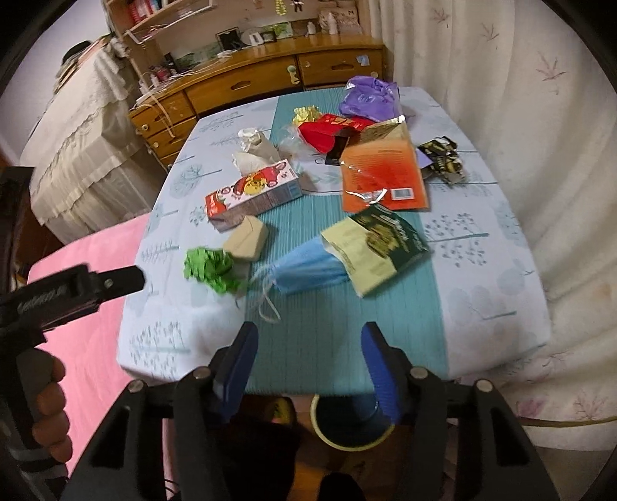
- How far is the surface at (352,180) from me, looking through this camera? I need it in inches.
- Approximately 12.2 in.
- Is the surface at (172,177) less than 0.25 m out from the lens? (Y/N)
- N.
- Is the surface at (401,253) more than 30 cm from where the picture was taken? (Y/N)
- N.
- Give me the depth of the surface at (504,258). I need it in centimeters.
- Approximately 24.3 cm.
